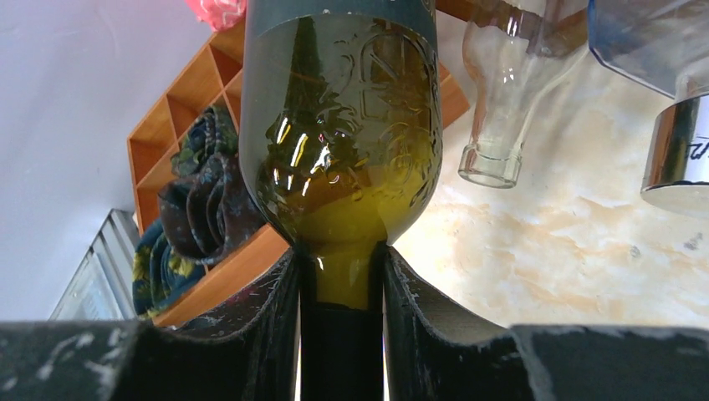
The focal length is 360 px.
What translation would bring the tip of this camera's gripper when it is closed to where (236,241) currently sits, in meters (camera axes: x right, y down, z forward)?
(-0.090, 0.010, 0.138)

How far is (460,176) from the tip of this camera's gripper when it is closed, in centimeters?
14.7

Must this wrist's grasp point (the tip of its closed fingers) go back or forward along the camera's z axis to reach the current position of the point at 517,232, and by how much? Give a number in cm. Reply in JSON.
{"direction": "forward", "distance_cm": 8.7}

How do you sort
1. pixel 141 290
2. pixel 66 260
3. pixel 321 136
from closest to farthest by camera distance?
pixel 321 136
pixel 141 290
pixel 66 260

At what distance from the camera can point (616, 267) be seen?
0.204 m

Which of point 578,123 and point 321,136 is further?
point 578,123

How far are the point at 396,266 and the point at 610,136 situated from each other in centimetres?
18.9

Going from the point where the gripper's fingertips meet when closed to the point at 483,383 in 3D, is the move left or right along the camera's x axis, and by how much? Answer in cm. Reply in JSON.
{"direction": "right", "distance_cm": 1.9}

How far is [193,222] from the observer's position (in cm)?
32.3

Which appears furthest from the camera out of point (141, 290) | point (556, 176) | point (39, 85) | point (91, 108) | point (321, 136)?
point (91, 108)

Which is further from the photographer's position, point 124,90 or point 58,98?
point 124,90

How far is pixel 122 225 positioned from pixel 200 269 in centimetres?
28.1

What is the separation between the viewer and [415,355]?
64mm

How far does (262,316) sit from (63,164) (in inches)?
21.28

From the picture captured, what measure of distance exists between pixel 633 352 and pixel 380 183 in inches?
3.11

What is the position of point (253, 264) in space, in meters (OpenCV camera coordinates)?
(-0.092, 0.056, 0.328)

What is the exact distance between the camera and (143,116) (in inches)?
19.77

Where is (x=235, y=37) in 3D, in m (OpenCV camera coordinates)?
(-0.133, -0.184, 0.399)

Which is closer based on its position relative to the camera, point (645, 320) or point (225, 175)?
point (645, 320)

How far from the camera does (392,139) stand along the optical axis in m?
0.107

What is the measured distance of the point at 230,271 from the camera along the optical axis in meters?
0.318

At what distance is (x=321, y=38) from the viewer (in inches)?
4.14

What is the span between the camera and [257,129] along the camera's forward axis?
4.47 inches

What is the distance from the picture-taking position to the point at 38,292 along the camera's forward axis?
1.762ft

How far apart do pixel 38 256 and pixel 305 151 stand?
601 mm

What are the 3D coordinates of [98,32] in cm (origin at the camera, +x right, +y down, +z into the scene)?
(-30.4, -20.1, 42.3)

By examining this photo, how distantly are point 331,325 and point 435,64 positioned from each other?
0.299 feet
